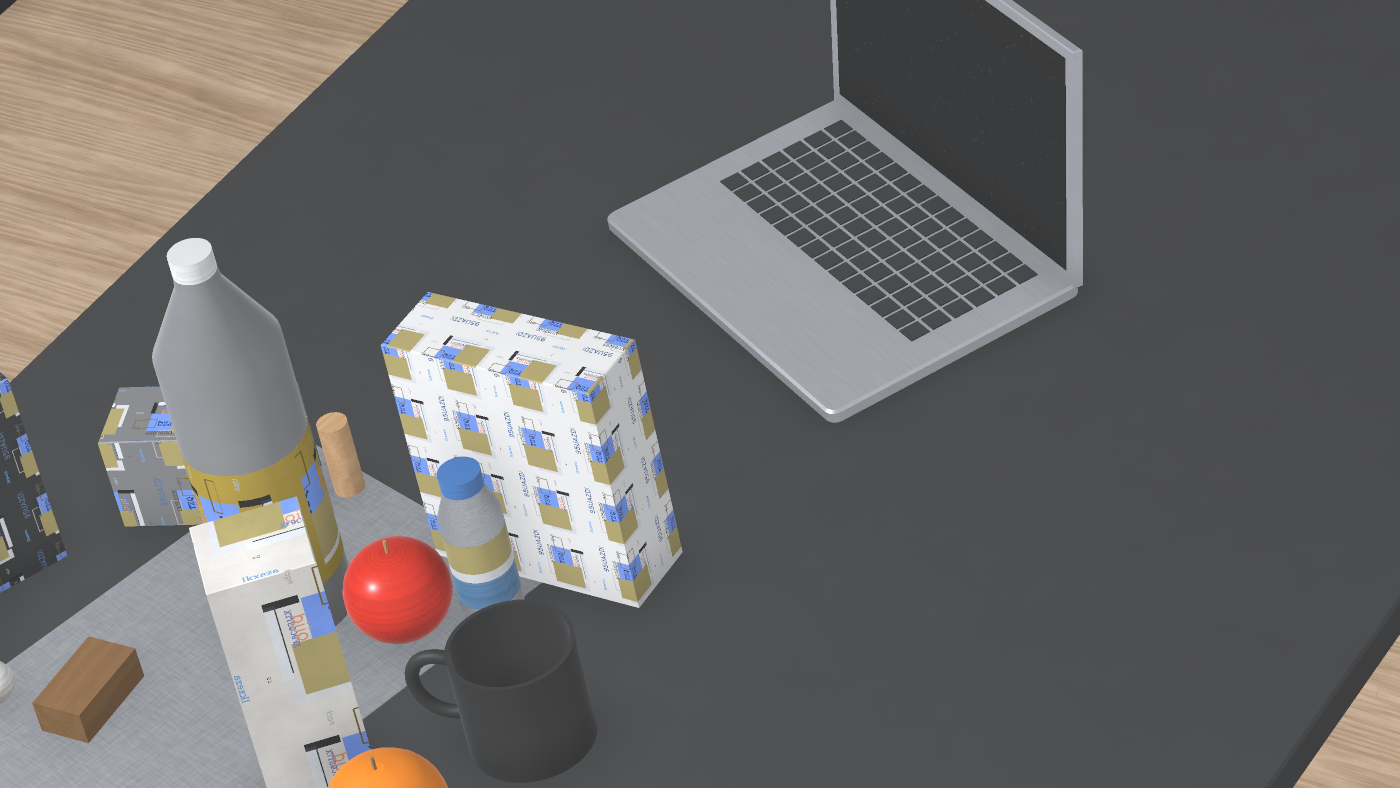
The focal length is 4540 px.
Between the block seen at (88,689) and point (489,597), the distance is 0.3 m.
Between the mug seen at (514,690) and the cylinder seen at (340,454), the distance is 0.3 m.
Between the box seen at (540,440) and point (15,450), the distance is 0.4 m.
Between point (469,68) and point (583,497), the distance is 0.7 m.
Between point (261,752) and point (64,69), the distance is 2.1 m.
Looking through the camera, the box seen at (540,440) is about 3.0 m away.
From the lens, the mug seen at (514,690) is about 2.9 m away.
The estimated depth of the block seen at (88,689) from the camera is 3.1 m.
